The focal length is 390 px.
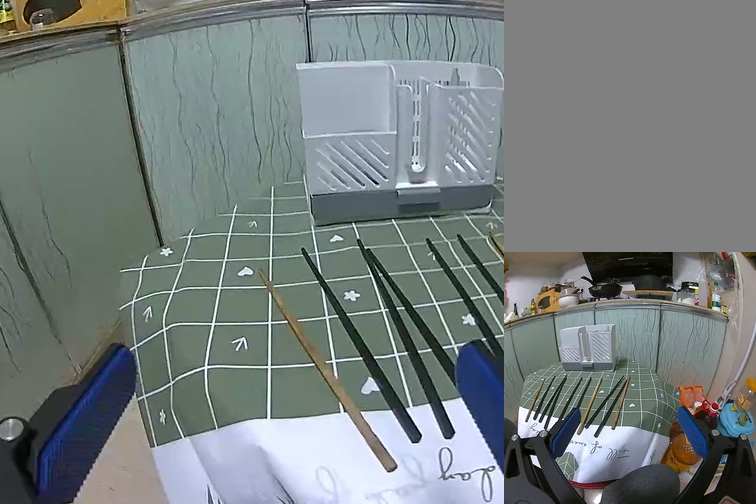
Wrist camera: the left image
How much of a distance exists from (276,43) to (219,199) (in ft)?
1.330

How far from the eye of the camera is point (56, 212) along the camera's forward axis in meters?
0.706

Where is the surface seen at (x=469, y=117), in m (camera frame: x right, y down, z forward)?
(0.244, -0.152, 0.370)

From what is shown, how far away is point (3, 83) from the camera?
528mm

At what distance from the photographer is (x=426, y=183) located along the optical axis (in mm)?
423

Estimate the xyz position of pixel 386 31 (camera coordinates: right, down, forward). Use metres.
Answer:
(0.255, -0.434, 0.640)

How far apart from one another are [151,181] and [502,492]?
3.230 ft

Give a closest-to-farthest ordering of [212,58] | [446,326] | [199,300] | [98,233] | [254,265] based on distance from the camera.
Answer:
[446,326], [199,300], [254,265], [212,58], [98,233]

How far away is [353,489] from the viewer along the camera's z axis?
18.9 cm

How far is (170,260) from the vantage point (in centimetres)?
42.4

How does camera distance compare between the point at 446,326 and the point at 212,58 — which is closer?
the point at 446,326

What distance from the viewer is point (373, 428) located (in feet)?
0.729

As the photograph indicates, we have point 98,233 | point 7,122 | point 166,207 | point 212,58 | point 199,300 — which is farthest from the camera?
point 166,207

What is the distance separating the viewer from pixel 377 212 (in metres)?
0.438

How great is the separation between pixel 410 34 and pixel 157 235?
827 mm

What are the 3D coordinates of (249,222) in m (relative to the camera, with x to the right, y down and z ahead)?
(-0.003, -0.036, 0.482)

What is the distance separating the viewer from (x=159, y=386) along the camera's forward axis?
32.2 cm

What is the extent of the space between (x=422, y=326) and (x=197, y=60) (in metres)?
0.741

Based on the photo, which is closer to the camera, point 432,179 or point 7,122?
point 432,179

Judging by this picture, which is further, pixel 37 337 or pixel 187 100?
pixel 187 100

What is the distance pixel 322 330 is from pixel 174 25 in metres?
0.760

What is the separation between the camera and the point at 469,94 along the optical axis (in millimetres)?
355

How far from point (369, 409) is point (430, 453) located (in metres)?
0.053
